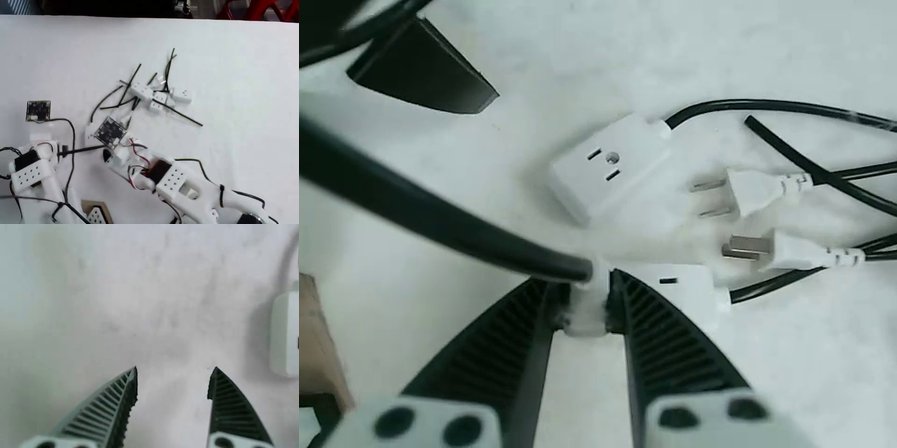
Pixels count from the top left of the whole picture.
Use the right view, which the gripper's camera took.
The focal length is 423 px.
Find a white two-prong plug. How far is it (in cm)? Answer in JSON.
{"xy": [584, 318], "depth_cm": 12.3}
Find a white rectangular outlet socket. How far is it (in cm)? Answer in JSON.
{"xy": [608, 168], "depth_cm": 17.3}
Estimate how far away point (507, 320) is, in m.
0.105
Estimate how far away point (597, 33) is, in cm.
23.0
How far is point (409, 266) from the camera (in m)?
0.180
